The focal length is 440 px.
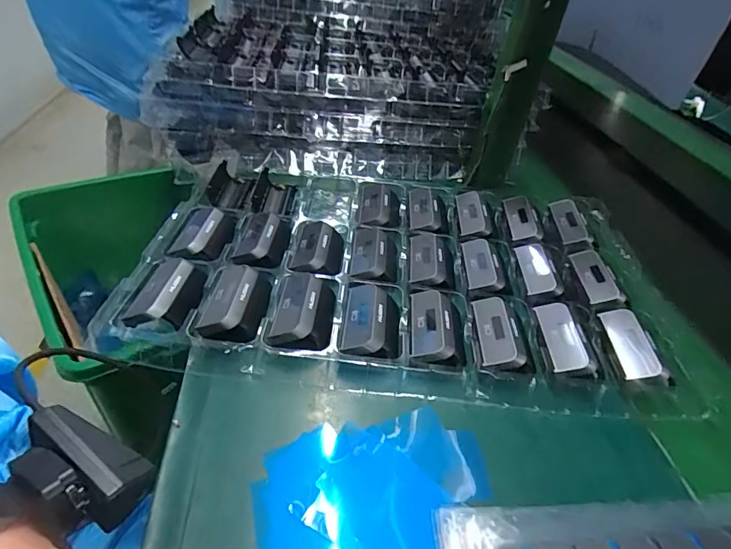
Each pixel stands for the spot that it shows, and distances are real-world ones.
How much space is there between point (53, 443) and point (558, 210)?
21.01 inches

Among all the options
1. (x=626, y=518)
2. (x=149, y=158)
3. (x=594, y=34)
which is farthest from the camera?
(x=149, y=158)

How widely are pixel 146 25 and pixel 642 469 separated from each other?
1.233m

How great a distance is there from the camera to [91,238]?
0.928 metres

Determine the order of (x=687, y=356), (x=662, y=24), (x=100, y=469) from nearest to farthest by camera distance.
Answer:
(x=100, y=469), (x=687, y=356), (x=662, y=24)

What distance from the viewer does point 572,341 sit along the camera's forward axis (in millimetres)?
374

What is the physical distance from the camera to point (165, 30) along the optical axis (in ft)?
3.490

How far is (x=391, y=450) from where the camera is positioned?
1.025 ft

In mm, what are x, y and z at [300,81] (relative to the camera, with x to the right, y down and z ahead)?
(-83, -245, 555)

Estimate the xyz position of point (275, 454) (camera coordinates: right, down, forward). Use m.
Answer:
(-0.061, 0.121, 0.300)

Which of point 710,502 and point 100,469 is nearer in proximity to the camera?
point 100,469

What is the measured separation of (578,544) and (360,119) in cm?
48.7

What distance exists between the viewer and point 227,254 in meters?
0.430

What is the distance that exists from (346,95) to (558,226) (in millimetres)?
305

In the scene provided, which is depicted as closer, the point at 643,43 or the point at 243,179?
the point at 243,179

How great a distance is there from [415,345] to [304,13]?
66.7 cm

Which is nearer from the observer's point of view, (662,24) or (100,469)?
(100,469)

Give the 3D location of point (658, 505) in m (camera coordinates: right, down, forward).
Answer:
(0.190, 0.149, 0.284)

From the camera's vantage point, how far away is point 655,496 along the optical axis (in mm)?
289

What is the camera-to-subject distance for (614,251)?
481 millimetres

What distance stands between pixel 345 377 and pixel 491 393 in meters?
0.116

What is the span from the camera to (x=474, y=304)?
407mm

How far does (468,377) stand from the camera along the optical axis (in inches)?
13.89
